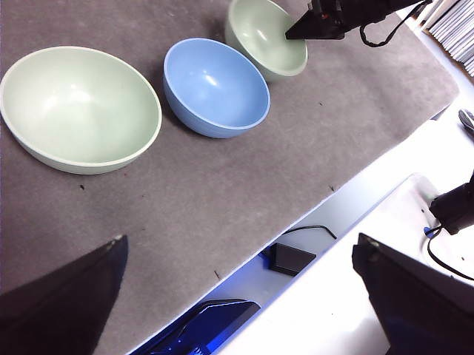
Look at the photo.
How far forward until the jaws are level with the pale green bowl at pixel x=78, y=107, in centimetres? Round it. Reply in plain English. In the pointing direction, the distance still to close between the jaws and the pale green bowl at pixel x=78, y=107 is 25 centimetres.
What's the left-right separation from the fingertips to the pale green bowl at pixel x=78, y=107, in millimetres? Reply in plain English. The left/right displacement of the pale green bowl at pixel x=78, y=107 relative to the tool tip is 174 millimetres left.
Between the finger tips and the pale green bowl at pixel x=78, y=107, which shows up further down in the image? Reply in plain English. In the image, the finger tips appear further down.
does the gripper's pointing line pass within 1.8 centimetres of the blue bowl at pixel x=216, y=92 Nope
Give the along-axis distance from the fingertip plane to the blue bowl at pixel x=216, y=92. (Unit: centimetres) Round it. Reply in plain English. The forward distance from the fingertips along the approach axis to the blue bowl at pixel x=216, y=92 is 36 centimetres.
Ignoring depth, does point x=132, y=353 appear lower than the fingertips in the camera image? Yep.
